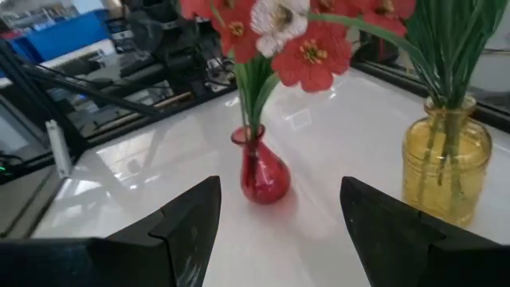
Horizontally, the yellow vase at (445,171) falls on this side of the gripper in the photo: right
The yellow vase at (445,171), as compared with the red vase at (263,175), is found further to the right in the image.
